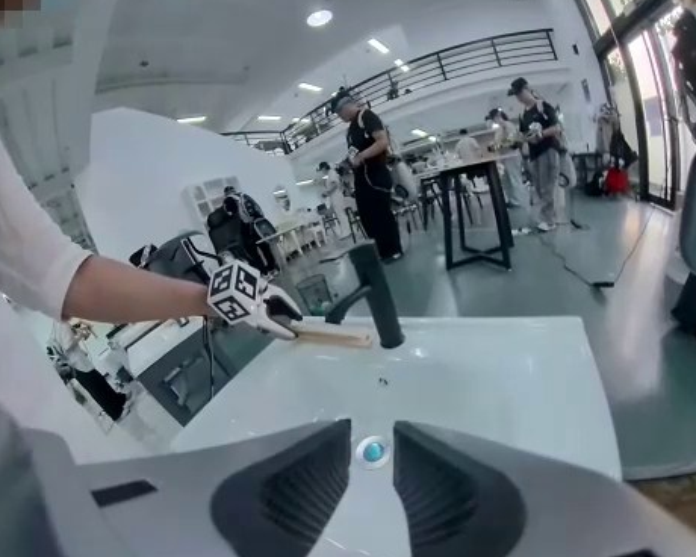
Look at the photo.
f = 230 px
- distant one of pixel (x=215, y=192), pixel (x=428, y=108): pixel (x=428, y=108)
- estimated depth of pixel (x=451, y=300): 1.36 m
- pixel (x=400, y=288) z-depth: 1.76 m
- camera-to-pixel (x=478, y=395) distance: 0.23 m
